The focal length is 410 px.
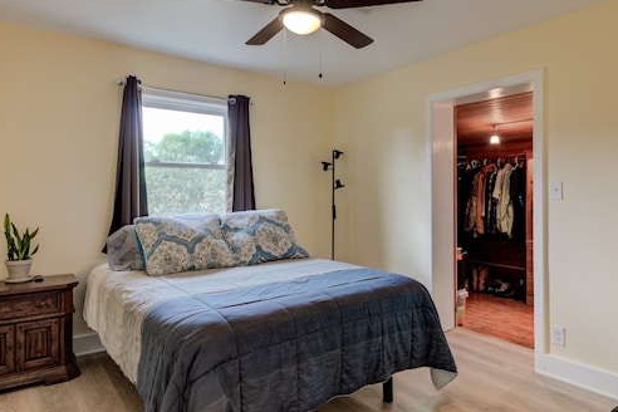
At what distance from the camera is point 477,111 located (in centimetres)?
406

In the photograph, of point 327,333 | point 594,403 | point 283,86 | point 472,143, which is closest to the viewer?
point 327,333

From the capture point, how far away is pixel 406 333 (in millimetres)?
2324

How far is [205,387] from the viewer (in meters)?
1.63

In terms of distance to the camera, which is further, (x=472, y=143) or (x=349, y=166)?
(x=472, y=143)

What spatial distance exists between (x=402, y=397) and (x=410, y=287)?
0.73 metres

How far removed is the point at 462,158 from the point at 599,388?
366 cm

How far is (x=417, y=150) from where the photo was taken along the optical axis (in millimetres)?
3712

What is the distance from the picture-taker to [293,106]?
4396 millimetres

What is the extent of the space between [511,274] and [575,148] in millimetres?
3010

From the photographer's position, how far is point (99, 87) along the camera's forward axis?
3321 mm

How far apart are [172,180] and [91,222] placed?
0.74 m

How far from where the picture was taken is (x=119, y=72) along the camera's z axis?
133 inches

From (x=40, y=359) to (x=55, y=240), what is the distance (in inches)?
33.6

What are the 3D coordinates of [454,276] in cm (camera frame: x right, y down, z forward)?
(140, 68, 387)

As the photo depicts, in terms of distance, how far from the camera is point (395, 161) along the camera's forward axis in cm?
396

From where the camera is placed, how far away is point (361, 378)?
215 centimetres

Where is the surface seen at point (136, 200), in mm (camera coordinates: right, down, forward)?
(-1402, -51, 3384)

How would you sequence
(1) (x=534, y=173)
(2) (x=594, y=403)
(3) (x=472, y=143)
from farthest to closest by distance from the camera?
(3) (x=472, y=143) > (1) (x=534, y=173) > (2) (x=594, y=403)

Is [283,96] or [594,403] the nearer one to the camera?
[594,403]

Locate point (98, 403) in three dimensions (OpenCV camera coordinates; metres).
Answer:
(-1.25, 1.18, 2.54)

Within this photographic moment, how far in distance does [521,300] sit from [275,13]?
4.26 metres
